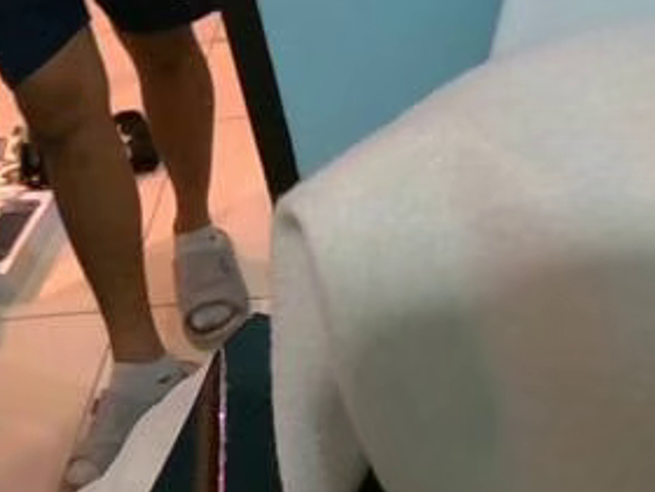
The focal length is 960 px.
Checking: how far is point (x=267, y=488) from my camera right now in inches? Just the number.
2.7

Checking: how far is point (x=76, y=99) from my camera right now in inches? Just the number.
43.3

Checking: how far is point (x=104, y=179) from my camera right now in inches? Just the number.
46.2

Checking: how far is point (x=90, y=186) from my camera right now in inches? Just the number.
46.0

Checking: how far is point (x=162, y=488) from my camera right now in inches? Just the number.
2.9

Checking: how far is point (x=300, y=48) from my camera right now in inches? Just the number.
23.3

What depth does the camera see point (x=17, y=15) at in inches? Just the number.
40.6

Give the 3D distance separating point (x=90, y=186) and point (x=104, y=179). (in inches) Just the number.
0.8

